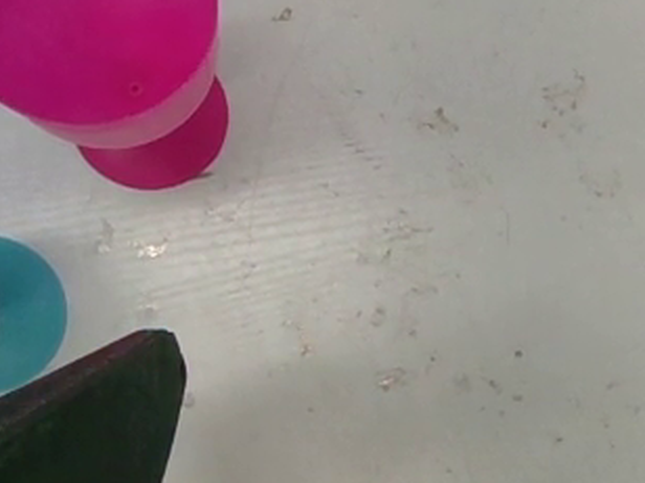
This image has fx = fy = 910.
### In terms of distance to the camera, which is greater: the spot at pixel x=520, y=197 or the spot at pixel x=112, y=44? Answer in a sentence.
Ranking the spot at pixel x=520, y=197 and the spot at pixel x=112, y=44 by depth, the farther comes out as the spot at pixel x=520, y=197.

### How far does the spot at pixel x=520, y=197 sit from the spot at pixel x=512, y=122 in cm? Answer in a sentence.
A straight line from the spot at pixel x=512, y=122 to the spot at pixel x=520, y=197 would be 4.1 centimeters long.

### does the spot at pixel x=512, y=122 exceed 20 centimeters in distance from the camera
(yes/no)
yes

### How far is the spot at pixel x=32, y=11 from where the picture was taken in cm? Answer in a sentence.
The estimated depth of the spot at pixel x=32, y=11 from the camera is 30.2 centimeters.

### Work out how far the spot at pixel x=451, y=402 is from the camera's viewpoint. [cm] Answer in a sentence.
The picture puts the spot at pixel x=451, y=402 at a depth of 46.1 centimeters.

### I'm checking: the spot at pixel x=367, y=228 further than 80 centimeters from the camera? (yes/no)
no

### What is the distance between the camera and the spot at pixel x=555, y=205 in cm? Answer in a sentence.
The distance from the camera to the spot at pixel x=555, y=205 is 47.2 centimeters.

